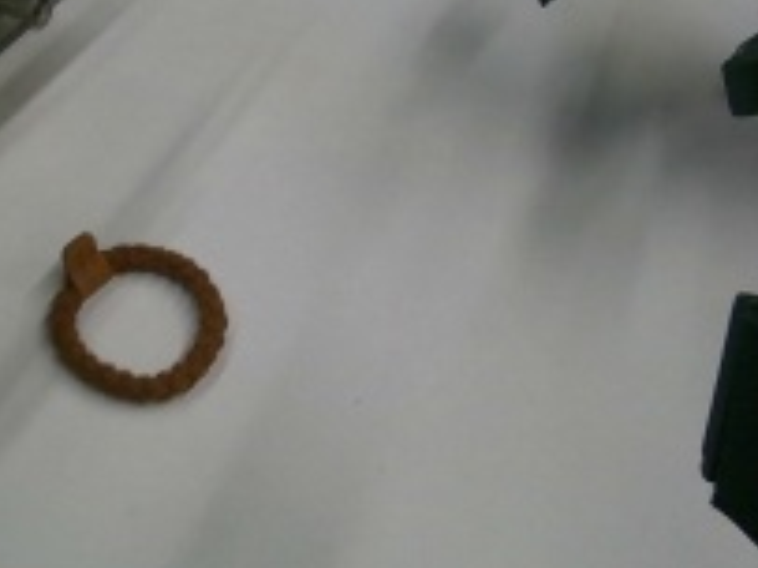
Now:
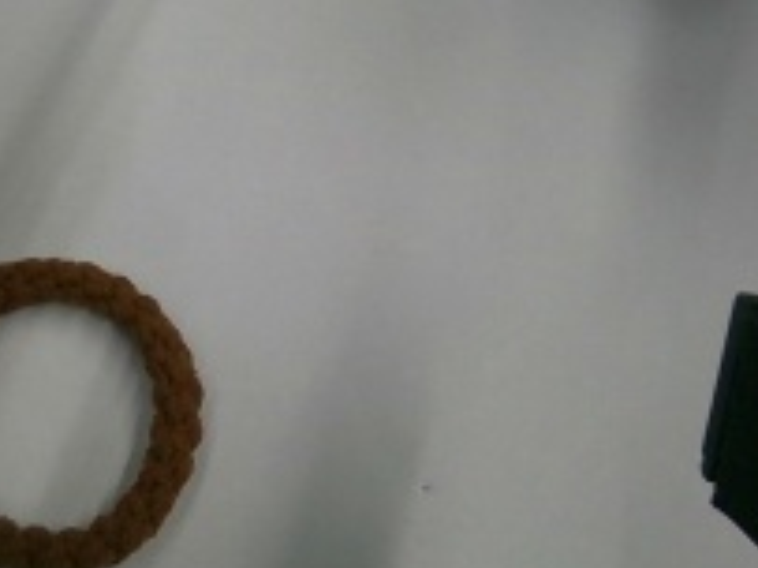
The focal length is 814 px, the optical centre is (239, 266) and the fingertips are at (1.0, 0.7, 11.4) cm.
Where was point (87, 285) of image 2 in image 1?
[171, 261]
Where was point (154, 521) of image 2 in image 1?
[192, 378]
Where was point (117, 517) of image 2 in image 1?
[171, 372]
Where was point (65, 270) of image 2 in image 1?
[160, 252]
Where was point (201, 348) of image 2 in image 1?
[230, 301]
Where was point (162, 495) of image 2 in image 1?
[198, 366]
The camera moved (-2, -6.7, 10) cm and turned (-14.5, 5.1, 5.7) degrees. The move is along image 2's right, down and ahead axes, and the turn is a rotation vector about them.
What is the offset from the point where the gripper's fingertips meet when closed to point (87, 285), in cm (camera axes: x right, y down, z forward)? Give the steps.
Same point in image 1: (171, 261)
Lens distortion: small
Corrected for the turn = (171, 261) rotated by (14.5, -5.1, -5.7) degrees = (83, 60)
Shift in y = 60 - 285 = -225 px
Pixels from centre = 60 - 266 = -206 px
Depth = (focal length · move down - pixels from centre · move ahead) / shift = (814 · (-6.7) - (-206) · 10) / (-225) = (-5453.8 - (-2060)) / (-225) = -3393.8 / (-225) = 15.1 cm
Right of the camera = (x - centre x) · depth / focal length = (87 - 239) · 15.1 / 814 = -2.8 cm
Down from the camera = (y - centre y) · depth / focal length = (285 - 266) · 15.1 / 814 = 0.4 cm
Offset = (right, down, depth) - fingertips = (-2.8, 0.4, 15.1) - (1.0, 0.7, 11.4) = (-3.8, -0.3, 3.7) cm
Would the fingertips close on that exact spot? no
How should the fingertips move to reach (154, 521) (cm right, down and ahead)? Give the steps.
Same point in image 1: (192, 378)
Lens distortion: small
Corrected for the turn = (192, 378) rotated by (14.5, -5.1, -5.7) degrees = (120, 179)
Shift in y = 179 - 521 = -342 px
Pixels from centre = 179 - 266 = -87 px
Depth = (focal length · move down - pixels from centre · move ahead) / shift = (814 · (-6.7) - (-87) · 10) / (-342) = (-5453.8 - (-870)) / (-342) = -4583.8 / (-342) = 13.4 cm
Right of the camera = (x - centre x) · depth / focal length = (154 - 239) · 13.4 / 814 = -1.4 cm
Down from the camera = (y - centre y) · depth / focal length = (521 - 266) · 13.4 / 814 = 4.2 cm
Offset = (right, down, depth) - fingertips = (-1.4, 4.2, 13.4) - (1.0, 0.7, 11.4) = (-2.4, 3.5, 2.0) cm
Would the fingertips close on that exact spot? no
